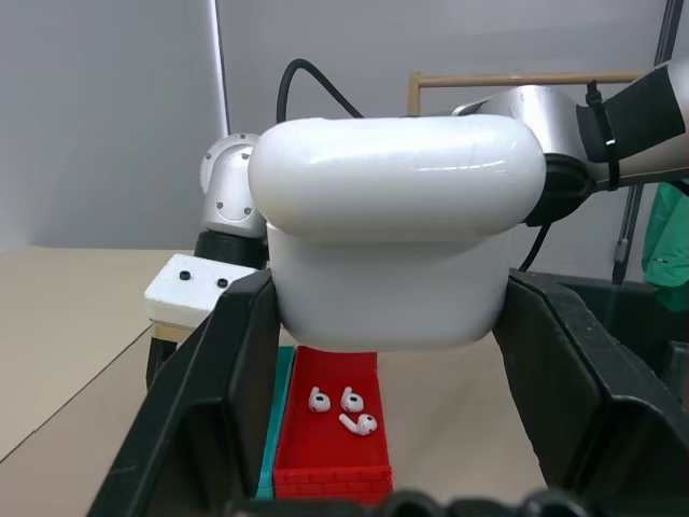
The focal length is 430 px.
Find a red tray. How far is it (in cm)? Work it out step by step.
Location: (328, 455)
Edge pixels: (283, 422), (383, 428)
Apparent size = √((383 − 283)² + (428 − 422)²) = 100 px
Physical size ≈ 7.1 cm
Depth = focal length × physical size ÷ apparent size = 430 × 7.1 ÷ 100 = 30.5 cm
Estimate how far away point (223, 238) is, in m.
0.259
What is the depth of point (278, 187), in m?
0.072
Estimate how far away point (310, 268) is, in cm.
8.7
